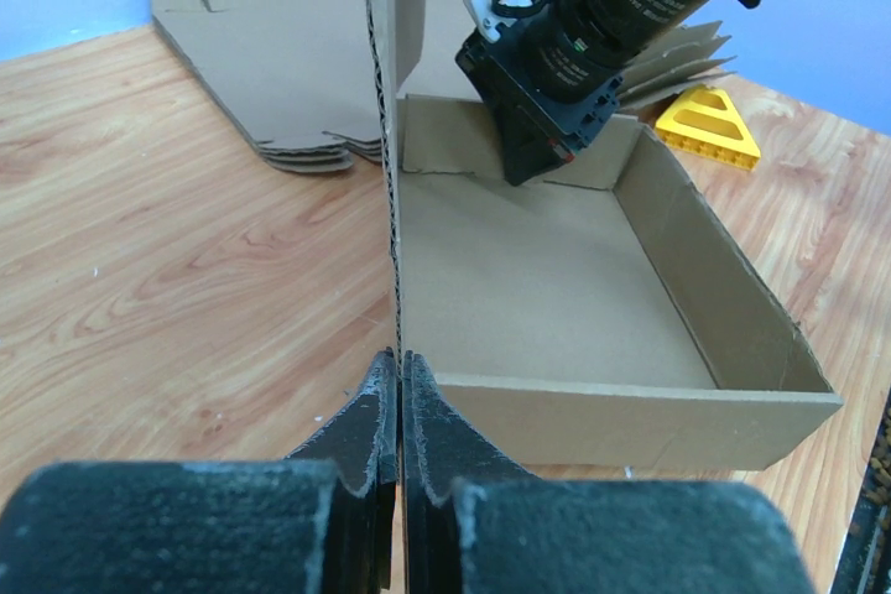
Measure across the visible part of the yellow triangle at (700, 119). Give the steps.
Physical span ~ 8.0 cm
Edge pixels: (667, 110), (752, 135)
Apparent span = sqrt((752 - 667)**2 + (135 - 110)**2) = 89 px
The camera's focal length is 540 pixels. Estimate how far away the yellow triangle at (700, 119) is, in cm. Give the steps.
Distance = focal length * physical span / apparent span = 540 * 8.0 / 89 = 48.5 cm
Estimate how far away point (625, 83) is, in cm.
50.3
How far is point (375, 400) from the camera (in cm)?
10.6
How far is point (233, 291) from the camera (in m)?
0.331
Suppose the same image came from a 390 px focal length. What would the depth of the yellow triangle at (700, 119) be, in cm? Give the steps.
Distance = focal length * physical span / apparent span = 390 * 8.0 / 89 = 35.1 cm
